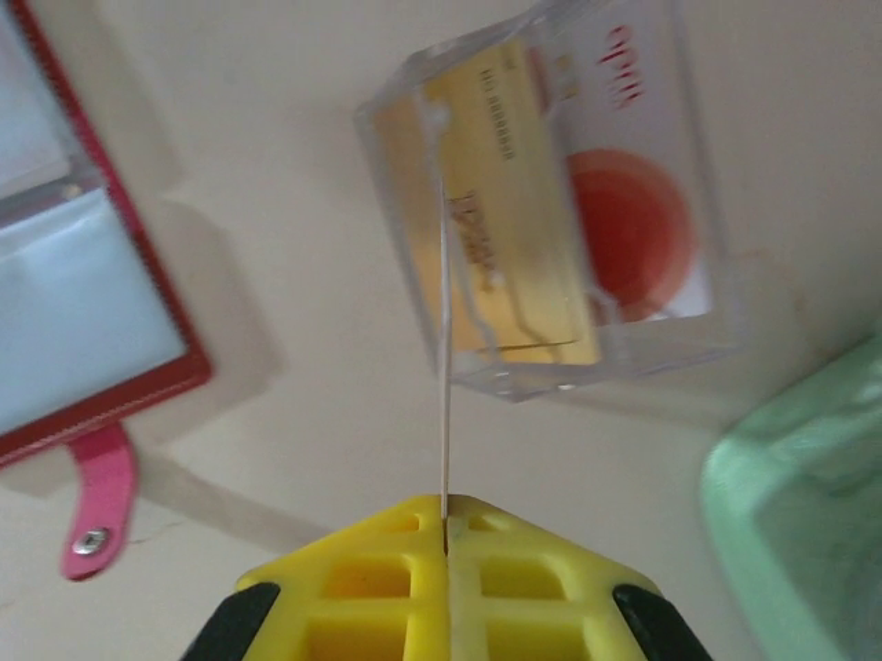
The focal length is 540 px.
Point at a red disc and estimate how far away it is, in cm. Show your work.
Position in the image: (634, 221)
Edges: (617, 150), (661, 311)
Size in pixels = sqrt((661 - 617)^2 + (311 - 150)^2) = 167 px
Physical size ≈ 4.7 cm
Depth = focal length * physical size / size in pixels = 540 * 4.7 / 167 = 15.2 cm
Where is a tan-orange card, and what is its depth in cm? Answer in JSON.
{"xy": [502, 208], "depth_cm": 16.0}
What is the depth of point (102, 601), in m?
0.212
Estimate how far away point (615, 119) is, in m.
0.146
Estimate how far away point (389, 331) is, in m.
0.202
